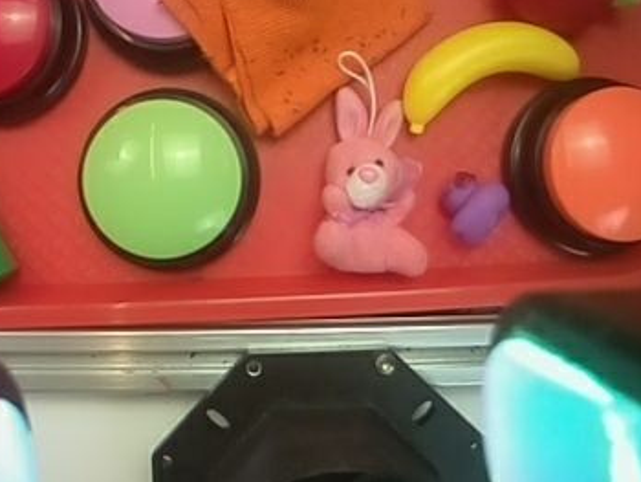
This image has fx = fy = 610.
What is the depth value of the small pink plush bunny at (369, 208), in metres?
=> 0.276 m
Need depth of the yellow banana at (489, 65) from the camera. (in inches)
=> 11.3 in
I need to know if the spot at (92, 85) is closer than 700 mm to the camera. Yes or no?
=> yes
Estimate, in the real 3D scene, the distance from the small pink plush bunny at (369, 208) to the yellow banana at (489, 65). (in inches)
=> 3.6 in
